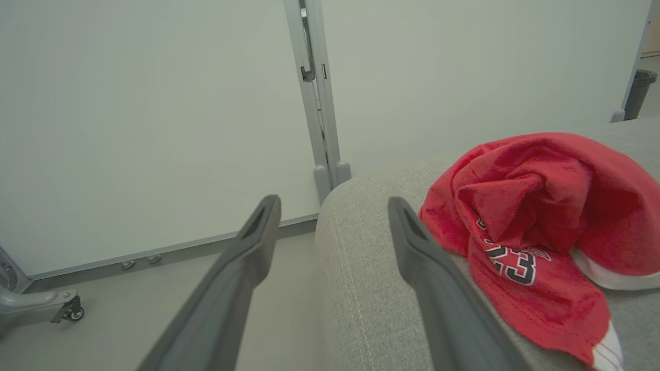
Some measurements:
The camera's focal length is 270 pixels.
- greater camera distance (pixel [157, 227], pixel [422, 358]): pixel [157, 227]
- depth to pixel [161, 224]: 77 cm
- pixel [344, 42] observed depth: 63 cm
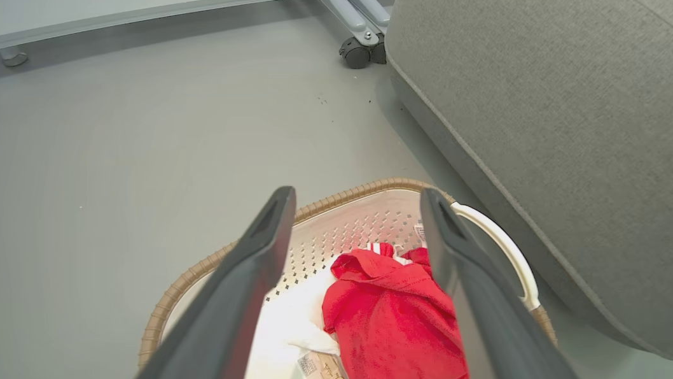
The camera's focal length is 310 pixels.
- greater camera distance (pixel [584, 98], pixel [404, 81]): pixel [404, 81]
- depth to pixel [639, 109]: 23 cm
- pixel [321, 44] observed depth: 66 cm
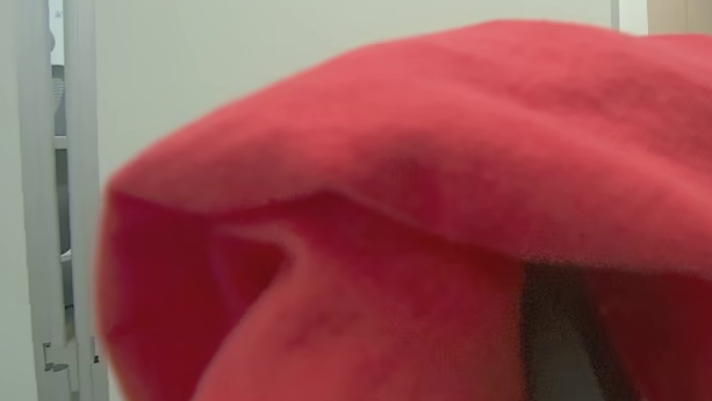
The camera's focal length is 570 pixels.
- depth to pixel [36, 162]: 79 cm
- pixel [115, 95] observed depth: 81 cm
